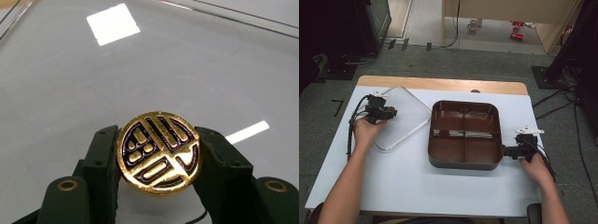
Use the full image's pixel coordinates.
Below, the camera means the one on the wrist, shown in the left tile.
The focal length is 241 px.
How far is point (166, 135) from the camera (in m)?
0.09
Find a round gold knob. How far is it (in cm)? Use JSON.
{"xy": [158, 152], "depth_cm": 8.6}
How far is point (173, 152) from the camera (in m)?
0.09
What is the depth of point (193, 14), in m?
0.18
